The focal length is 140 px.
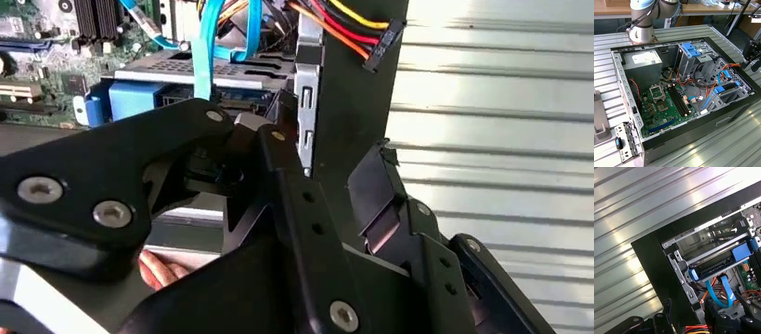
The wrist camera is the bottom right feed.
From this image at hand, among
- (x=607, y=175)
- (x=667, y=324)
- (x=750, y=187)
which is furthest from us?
(x=607, y=175)

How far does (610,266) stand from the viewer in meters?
0.359

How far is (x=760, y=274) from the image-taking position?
36.5 cm

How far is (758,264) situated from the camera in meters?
0.366

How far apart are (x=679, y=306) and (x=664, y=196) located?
280mm

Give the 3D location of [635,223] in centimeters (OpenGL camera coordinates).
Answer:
(-10.9, 7.0, -35.9)

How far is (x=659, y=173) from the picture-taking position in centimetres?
36.0

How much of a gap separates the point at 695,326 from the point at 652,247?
12.2 centimetres

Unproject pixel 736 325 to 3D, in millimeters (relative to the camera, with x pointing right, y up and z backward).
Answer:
(43, -55, -98)

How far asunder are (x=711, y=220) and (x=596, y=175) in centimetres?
32.8

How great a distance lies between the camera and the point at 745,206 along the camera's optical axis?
0.668 feet

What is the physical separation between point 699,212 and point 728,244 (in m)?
0.072

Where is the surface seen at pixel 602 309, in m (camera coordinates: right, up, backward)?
(-0.198, -0.156, -0.361)

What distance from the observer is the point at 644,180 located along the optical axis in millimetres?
358

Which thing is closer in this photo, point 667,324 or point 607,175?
point 667,324

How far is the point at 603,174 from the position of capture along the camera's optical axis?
0.348 meters

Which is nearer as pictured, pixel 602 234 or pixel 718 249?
pixel 718 249

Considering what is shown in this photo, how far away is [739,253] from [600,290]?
0.348 m

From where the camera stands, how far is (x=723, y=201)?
0.637 feet

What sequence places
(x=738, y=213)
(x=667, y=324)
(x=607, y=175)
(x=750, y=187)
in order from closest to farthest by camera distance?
(x=667, y=324)
(x=750, y=187)
(x=738, y=213)
(x=607, y=175)

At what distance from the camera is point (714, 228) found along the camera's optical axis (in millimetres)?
343

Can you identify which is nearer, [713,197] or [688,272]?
[688,272]

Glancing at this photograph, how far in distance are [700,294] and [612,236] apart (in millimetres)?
280
